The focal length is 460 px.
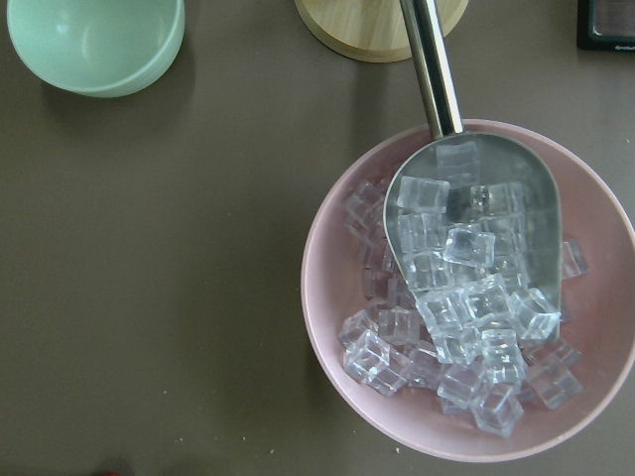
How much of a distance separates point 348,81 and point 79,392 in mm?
338

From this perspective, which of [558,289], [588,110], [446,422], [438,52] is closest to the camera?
[438,52]

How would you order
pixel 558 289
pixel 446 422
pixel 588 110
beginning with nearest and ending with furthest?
1. pixel 558 289
2. pixel 446 422
3. pixel 588 110

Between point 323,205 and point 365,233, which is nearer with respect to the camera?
point 323,205

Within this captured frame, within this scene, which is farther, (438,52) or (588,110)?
(588,110)

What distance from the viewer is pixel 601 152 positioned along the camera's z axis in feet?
1.20

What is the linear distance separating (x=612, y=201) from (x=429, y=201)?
0.10 meters

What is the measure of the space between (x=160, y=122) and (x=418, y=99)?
0.22 metres

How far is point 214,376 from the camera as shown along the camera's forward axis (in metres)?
0.37

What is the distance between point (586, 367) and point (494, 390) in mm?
60

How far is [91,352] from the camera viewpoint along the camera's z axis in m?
0.38

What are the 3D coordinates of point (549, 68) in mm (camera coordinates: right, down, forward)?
(188, -137, 373)

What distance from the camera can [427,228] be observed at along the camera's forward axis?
283mm

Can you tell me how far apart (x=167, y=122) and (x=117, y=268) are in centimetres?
12.9

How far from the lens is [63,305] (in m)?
0.38

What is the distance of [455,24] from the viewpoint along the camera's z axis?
1.249ft

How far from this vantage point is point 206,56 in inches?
15.39

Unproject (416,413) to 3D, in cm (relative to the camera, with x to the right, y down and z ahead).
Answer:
(6.5, 11.7, 30.5)

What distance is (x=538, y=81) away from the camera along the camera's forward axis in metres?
0.37

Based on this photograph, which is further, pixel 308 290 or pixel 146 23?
pixel 146 23

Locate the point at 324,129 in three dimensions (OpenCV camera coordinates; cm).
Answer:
(0.5, -8.9, 38.0)

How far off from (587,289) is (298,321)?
209mm

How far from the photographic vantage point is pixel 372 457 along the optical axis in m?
0.36
